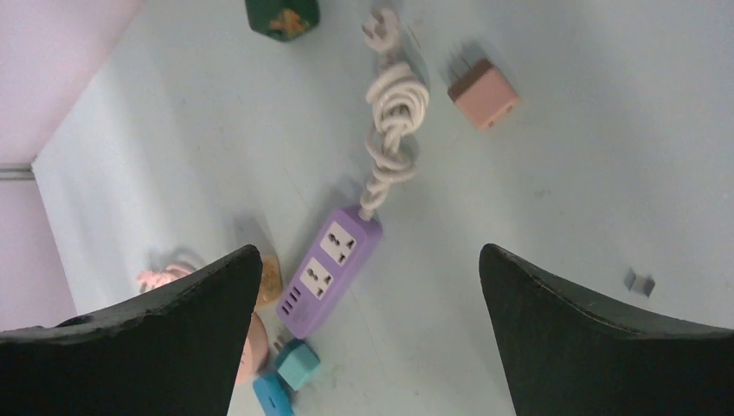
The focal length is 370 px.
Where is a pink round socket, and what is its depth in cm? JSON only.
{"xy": [253, 357], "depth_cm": 45.8}
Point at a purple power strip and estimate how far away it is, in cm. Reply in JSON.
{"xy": [344, 243], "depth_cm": 37.0}
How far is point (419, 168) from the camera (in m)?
0.358
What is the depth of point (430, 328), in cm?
36.8
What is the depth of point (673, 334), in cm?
6.1
